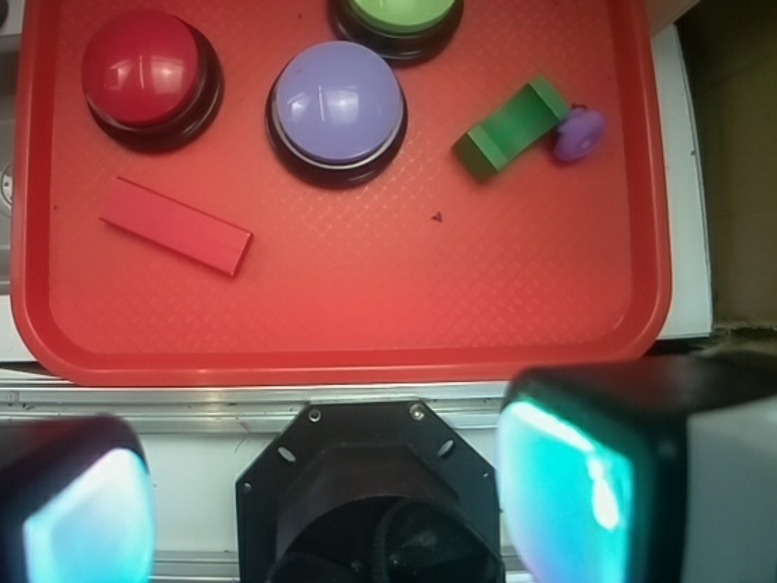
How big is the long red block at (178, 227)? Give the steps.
Physical span ≈ 9.0 cm
Edge pixels: (108, 197), (242, 255)
Span in the image = sqrt((242 - 108)^2 + (255 - 197)^2) = 146 px
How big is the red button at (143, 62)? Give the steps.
Physical span ≈ 7.1 cm
Edge pixels: (143, 10), (143, 127)
Span in the image = 127 - 10 = 117 px
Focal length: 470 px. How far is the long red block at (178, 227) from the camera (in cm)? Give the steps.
Distance from the camera = focal length * physical span / span in the image = 470 * 9.0 / 146 = 29.0 cm
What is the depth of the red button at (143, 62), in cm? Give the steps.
Distance from the camera = focal length * physical span / span in the image = 470 * 7.1 / 117 = 28.5 cm
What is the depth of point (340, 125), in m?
0.26
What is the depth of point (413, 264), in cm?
29.1
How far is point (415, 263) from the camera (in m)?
0.29
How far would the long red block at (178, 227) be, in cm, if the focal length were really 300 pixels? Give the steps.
Distance from the camera = focal length * physical span / span in the image = 300 * 9.0 / 146 = 18.5 cm
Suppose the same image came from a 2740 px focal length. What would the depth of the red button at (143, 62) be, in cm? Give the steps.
Distance from the camera = focal length * physical span / span in the image = 2740 * 7.1 / 117 = 166.3 cm
